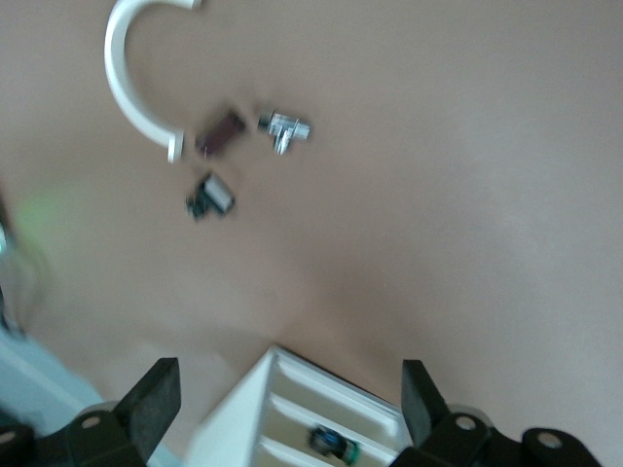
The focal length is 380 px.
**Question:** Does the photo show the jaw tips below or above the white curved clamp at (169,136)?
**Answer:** below

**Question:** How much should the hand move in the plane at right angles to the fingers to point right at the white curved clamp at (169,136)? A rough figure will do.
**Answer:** left by 16 centimetres and up by 16 centimetres

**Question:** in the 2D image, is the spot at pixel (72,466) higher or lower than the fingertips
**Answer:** lower

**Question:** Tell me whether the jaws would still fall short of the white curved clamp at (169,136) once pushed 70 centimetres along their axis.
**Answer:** no

